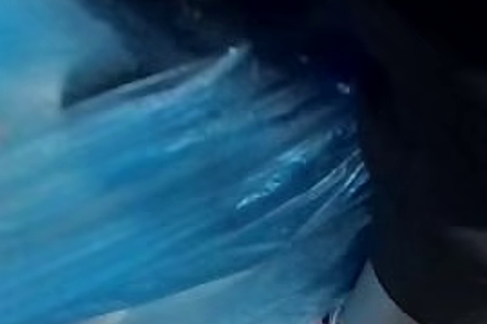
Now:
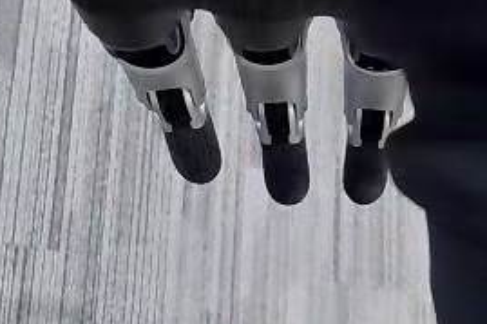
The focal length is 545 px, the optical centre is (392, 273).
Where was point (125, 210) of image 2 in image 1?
out of view
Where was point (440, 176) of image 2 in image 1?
on the gripper
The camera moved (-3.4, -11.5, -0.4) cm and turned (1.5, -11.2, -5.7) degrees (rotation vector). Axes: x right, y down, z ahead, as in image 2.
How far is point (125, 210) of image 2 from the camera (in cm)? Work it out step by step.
Match in image 1: out of view, so can't triangulate
Depth by eye ≈ 56.4 cm
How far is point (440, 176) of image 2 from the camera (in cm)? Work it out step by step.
Match in image 1: it moves with the camera, so can't triangulate
Depth by eye ≈ 6.5 cm
